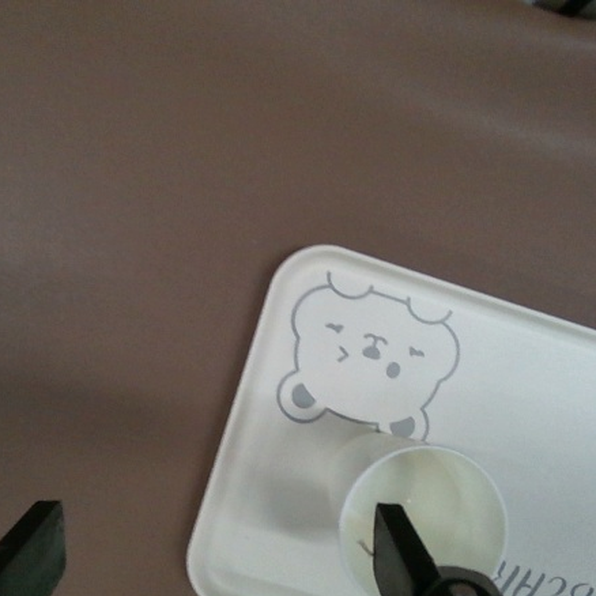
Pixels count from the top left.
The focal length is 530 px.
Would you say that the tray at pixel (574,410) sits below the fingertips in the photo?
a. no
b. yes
a. no
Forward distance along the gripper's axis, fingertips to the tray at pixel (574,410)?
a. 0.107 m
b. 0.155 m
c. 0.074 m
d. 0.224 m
b. 0.155 m
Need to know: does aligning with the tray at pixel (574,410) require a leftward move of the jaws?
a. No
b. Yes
a. No
